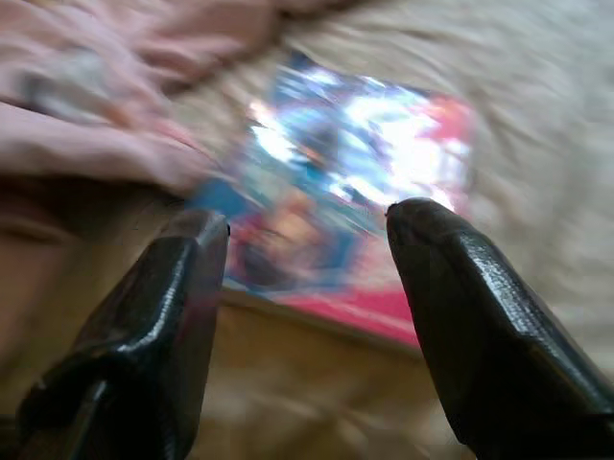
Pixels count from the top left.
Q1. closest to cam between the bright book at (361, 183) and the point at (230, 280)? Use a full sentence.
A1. When the bright book at (361, 183) and the point at (230, 280) are compared by distance to the camera, the closer is the point at (230, 280).

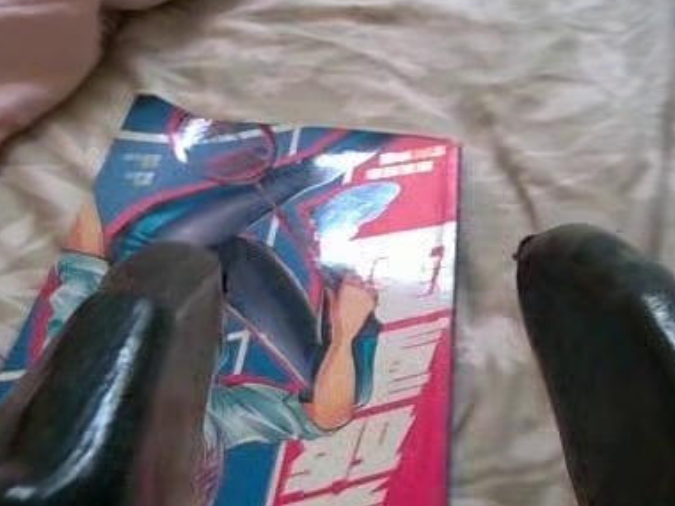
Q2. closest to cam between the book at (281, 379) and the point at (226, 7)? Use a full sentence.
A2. When the book at (281, 379) and the point at (226, 7) are compared by distance to the camera, the closer is the book at (281, 379).

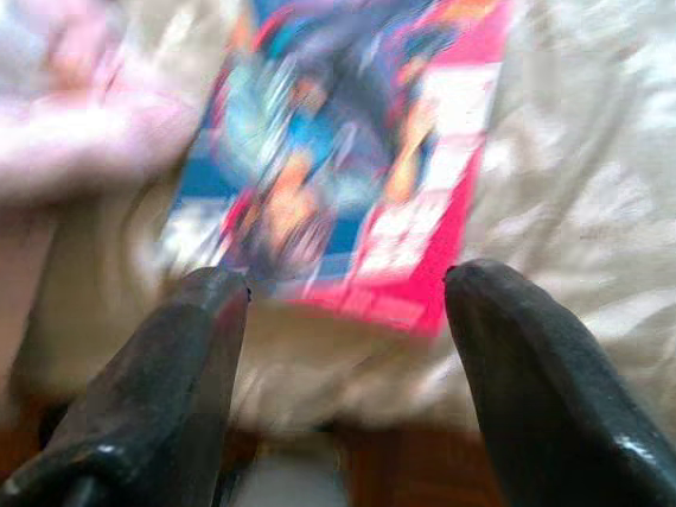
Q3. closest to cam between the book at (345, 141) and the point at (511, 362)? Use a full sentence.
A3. When the book at (345, 141) and the point at (511, 362) are compared by distance to the camera, the closer is the point at (511, 362).

